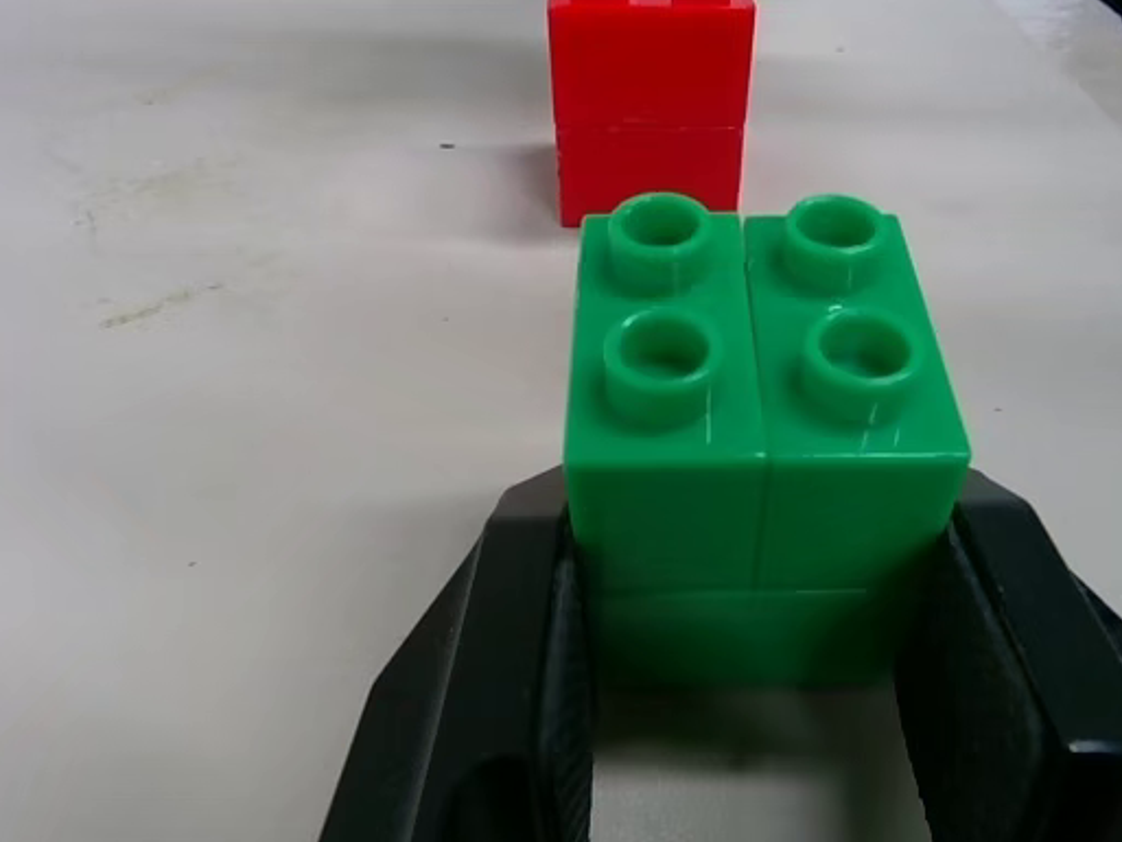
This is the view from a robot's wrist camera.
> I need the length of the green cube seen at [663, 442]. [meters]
Looks like 0.040 meters.
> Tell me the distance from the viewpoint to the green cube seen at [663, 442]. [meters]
Its depth is about 0.071 meters.
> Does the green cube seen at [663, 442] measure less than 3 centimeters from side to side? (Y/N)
Y.
